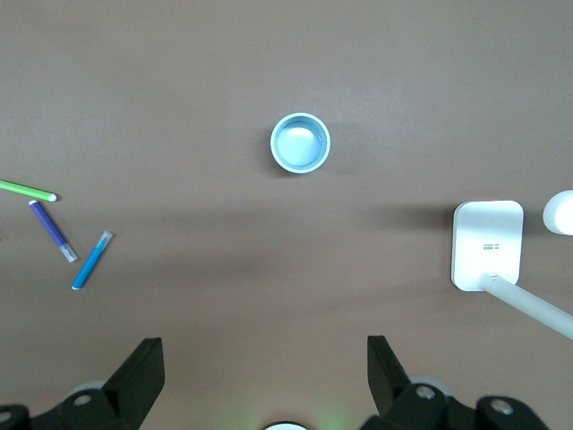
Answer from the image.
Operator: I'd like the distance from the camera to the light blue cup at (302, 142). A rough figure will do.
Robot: Close to 60cm.
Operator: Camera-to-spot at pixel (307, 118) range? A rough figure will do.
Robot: Depth: 53cm.
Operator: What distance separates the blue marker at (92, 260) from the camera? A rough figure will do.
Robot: 65cm.
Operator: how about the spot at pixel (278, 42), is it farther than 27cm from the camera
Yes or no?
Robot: yes
